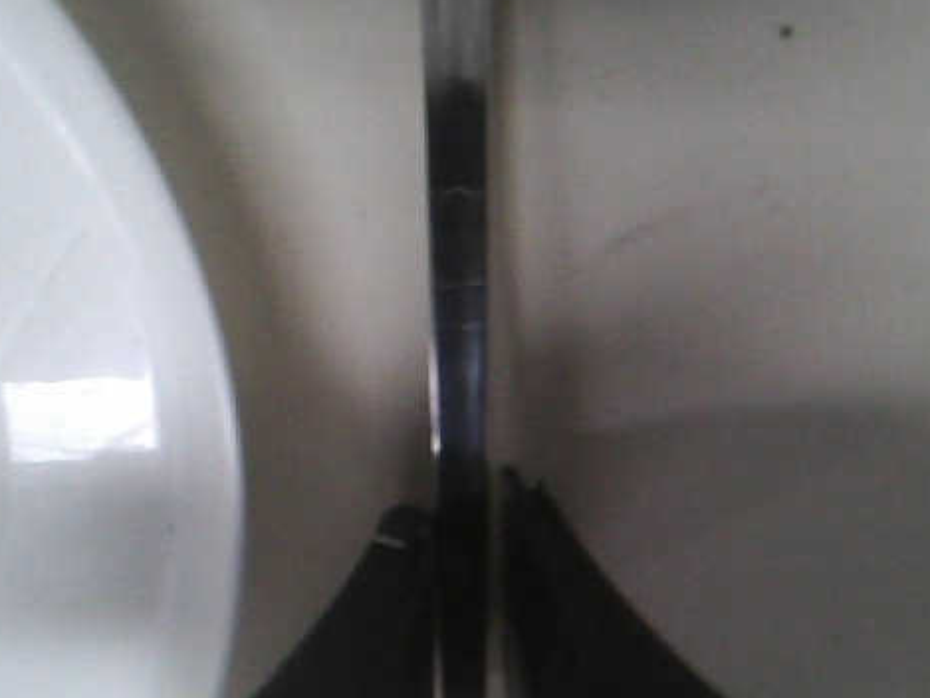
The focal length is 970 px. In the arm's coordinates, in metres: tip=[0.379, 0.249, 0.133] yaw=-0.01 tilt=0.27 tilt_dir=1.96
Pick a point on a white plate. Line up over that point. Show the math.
White plate: pixel (36, 490)
Going straight down, the gripper lands at: (484, 566)
Offset right in the image ≈ -0.057 m
Offset up in the image ≈ 0.009 m
Image right, in the arm's axes = (cos(yaw), sin(yaw)) = (cos(-0.01), sin(-0.01)) = (1.000, -0.010)
Image up, in the arm's axes = (-sin(yaw), cos(yaw)) = (0.010, 1.000)
Move = offset right × image right + offset up × image up = -0.057 × (1.000, -0.010) + 0.009 × (0.010, 1.000) = (-0.057, 0.010) m
Target = tip + move = (0.379, 0.249) + (-0.057, 0.010) = (0.322, 0.259) m
Length of the move = √((-0.057)² + 0.010²) = 0.058 m
Already lined up (within 0.02 m)? 0.058 ≥ 0.02, so no
